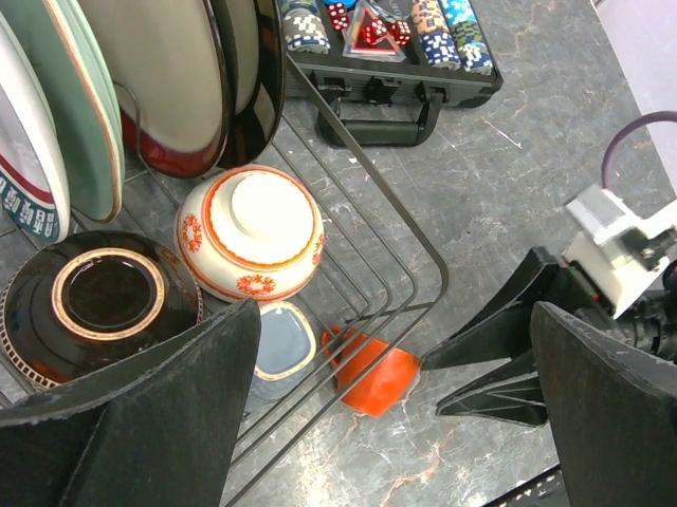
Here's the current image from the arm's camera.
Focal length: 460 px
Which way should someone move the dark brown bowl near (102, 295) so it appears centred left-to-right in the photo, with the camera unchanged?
right
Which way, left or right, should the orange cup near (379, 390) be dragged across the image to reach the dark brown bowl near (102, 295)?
left
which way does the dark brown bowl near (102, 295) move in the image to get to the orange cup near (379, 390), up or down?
down
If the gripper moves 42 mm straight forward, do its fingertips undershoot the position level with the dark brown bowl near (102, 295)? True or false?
True
